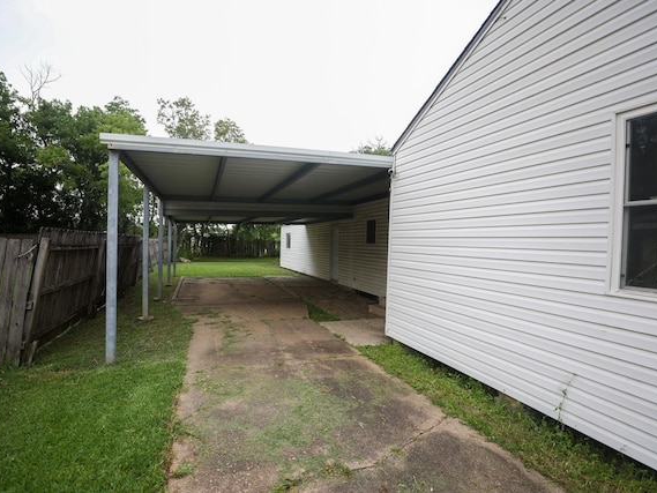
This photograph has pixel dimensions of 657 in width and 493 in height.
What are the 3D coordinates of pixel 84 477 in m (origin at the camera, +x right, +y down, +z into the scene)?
(-1.58, 1.49, 2.14)

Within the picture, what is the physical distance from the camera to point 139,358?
14.8ft

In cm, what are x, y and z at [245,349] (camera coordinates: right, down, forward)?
(-127, 156, 512)

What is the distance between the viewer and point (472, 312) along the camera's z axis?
12.5ft

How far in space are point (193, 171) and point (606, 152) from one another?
5.88 metres

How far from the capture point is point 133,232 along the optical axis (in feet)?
72.8

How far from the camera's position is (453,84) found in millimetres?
4318

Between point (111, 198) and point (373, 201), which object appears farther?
point (373, 201)

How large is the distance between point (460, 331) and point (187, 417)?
3009mm

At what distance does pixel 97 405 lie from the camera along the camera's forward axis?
122 inches

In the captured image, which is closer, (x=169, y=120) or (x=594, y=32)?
(x=594, y=32)

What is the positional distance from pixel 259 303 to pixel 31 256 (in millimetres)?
5449

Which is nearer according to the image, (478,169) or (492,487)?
(492,487)

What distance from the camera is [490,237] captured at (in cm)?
364

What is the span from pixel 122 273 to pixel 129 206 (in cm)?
823

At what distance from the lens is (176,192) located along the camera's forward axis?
8.72 meters

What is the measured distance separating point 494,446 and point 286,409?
181cm

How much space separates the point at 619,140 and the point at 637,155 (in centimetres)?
16

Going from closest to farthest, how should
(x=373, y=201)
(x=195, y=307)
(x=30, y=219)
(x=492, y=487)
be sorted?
(x=492, y=487) → (x=195, y=307) → (x=373, y=201) → (x=30, y=219)

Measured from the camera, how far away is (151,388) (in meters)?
3.53

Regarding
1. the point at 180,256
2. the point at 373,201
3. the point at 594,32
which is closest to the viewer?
the point at 594,32

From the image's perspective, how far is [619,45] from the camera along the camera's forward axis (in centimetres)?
252

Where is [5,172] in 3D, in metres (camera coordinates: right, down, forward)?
(-14.51, -3.31, 14.78)
